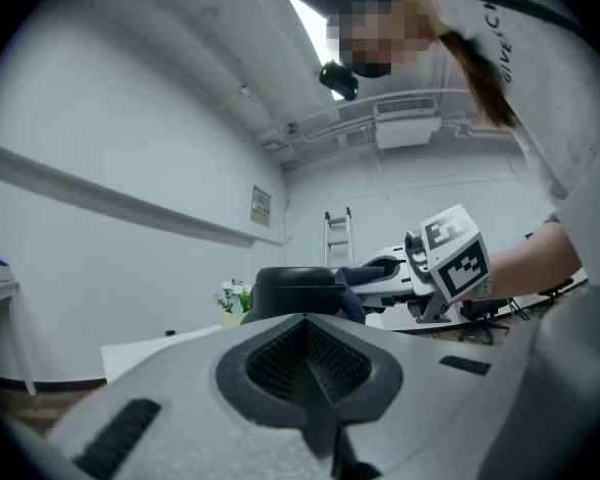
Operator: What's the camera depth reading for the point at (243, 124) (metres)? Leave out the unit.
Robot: 1.98
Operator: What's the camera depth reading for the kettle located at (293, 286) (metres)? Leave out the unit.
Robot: 0.13
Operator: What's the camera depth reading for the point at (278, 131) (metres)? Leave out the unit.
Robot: 2.19
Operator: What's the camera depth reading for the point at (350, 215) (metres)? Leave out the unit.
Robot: 2.38
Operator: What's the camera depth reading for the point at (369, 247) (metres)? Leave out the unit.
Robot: 2.21
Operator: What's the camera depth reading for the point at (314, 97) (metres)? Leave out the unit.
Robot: 1.69
